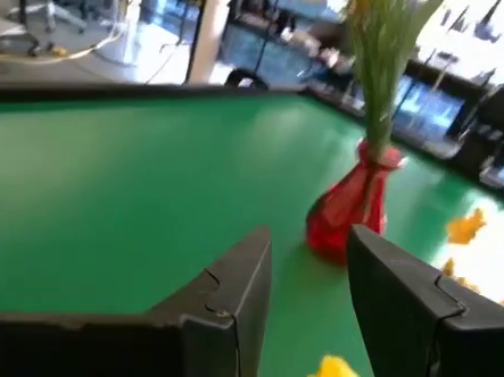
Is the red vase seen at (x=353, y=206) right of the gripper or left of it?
right

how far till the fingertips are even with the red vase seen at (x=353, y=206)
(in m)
0.186 metres

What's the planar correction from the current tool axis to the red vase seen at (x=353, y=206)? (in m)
right: 0.064 metres, down: 0.074 metres

